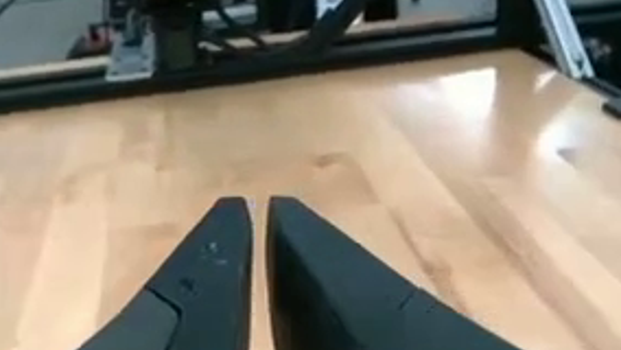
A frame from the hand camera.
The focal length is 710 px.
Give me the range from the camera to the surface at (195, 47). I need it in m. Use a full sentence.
The photo places the surface at (195, 47) at a depth of 0.743m.

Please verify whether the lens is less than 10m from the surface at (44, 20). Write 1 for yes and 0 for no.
1

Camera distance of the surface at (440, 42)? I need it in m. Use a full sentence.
The surface at (440, 42) appears at a camera distance of 0.783m.

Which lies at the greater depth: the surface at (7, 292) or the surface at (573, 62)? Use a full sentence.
Of the surface at (7, 292) and the surface at (573, 62), the one farther from the camera is the surface at (573, 62).

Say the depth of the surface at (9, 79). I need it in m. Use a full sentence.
The range from the camera to the surface at (9, 79) is 0.756m.

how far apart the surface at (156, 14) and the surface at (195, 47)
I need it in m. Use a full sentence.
The distance separating the surface at (156, 14) and the surface at (195, 47) is roughly 0.055m.

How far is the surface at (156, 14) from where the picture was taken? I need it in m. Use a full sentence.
The surface at (156, 14) appears at a camera distance of 0.724m.

